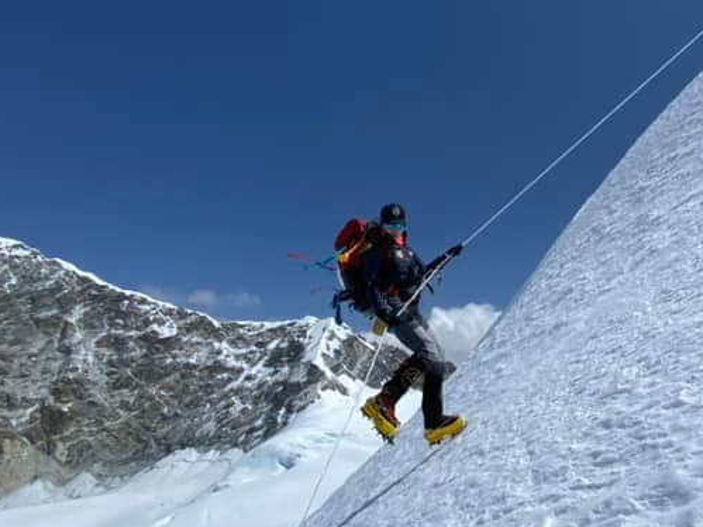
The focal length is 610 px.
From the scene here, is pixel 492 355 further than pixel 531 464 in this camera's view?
Yes

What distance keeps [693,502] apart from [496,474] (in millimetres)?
2120

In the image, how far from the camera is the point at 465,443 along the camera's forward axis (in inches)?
232

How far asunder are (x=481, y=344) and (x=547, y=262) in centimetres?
188

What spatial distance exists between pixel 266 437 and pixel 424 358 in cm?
7445

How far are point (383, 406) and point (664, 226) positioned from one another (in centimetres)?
391

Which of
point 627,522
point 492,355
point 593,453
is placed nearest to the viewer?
point 627,522

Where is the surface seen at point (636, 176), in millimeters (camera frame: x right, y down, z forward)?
(4921, -1500, 9860)

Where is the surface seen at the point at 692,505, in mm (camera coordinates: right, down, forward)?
(1519, 1082, 2462)

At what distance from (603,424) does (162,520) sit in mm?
58877

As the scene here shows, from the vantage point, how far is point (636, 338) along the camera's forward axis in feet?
15.4

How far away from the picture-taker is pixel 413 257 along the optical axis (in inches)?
259

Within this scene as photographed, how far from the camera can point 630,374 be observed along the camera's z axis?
4219 millimetres

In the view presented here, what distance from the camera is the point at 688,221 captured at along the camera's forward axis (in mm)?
6172

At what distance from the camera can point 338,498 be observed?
8.88 meters

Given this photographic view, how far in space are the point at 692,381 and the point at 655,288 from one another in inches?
85.0

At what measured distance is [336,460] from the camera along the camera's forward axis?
5105cm

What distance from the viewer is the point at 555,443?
4.17 m

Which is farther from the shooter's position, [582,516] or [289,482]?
[289,482]

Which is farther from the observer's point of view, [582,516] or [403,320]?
[403,320]

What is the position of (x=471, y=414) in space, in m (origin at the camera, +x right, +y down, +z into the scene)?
(1.38, 1.72, 6.74)

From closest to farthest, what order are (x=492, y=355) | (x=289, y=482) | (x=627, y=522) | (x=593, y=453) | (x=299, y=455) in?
(x=627, y=522)
(x=593, y=453)
(x=492, y=355)
(x=289, y=482)
(x=299, y=455)

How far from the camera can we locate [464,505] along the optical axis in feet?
14.4
